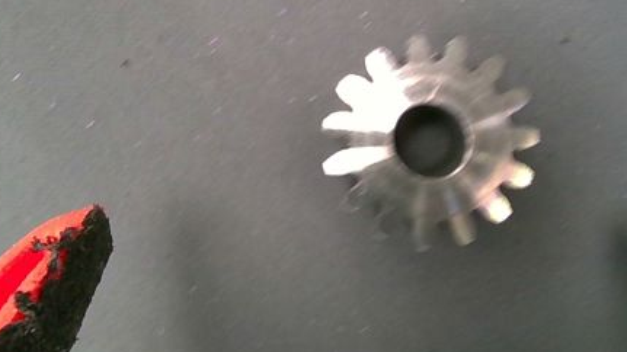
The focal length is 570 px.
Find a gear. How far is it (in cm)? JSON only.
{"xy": [429, 130], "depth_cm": 13.0}
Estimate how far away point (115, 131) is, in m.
0.14
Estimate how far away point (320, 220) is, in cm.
13.3
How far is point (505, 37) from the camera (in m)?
0.13
